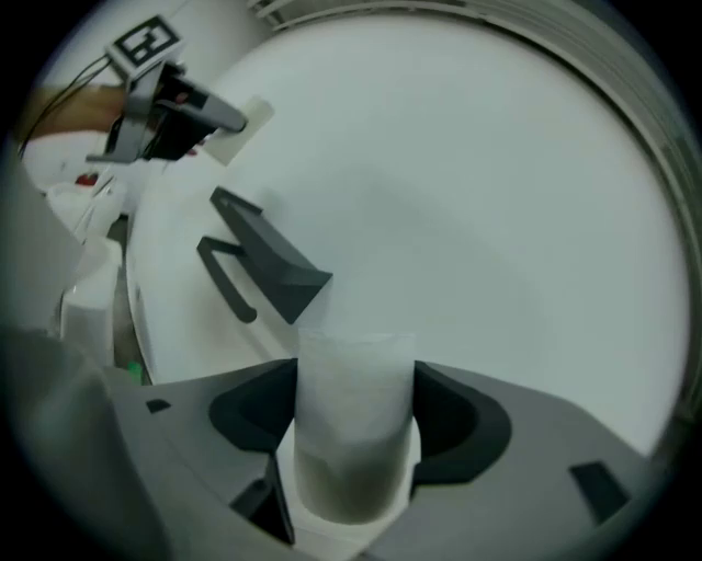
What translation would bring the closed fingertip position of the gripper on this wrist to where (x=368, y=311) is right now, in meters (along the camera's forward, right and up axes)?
(0.092, 0.026, 0.013)

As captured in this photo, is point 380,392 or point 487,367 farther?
point 487,367

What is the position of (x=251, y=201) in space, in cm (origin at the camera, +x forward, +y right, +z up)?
(27.0, -19.2, 14.9)

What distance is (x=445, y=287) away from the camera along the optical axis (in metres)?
0.175

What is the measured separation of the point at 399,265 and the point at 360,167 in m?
0.156

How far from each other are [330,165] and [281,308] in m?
0.232

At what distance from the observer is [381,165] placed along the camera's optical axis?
205 mm

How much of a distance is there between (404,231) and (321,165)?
171 millimetres

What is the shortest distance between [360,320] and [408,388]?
5.09 inches

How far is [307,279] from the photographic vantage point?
181 millimetres

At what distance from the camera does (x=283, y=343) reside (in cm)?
23.1

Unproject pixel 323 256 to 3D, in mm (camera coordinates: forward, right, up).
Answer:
(219, -40, 30)

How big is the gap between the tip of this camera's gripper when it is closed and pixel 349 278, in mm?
114

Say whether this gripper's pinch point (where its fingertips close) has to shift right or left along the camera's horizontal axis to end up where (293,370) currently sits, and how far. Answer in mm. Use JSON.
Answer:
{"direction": "left", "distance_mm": 23}

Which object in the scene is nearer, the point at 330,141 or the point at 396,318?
the point at 396,318

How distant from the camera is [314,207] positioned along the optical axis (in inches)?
9.00

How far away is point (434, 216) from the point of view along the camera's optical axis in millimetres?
183

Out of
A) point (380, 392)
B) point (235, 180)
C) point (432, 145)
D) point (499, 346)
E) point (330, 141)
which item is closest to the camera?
point (380, 392)

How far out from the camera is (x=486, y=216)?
165 millimetres

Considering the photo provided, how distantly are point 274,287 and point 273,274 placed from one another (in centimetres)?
10.4

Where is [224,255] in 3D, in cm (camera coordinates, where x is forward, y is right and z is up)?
(28.3, -25.8, 4.7)

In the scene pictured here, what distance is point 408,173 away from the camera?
0.195m

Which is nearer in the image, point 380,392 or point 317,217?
point 380,392

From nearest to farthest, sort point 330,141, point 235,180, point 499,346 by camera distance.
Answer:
point 499,346, point 330,141, point 235,180

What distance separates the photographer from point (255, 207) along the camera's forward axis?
230 millimetres

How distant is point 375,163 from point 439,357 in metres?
0.269

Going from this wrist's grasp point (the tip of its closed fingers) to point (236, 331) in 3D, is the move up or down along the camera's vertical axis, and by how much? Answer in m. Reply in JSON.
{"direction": "down", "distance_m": 0.045}
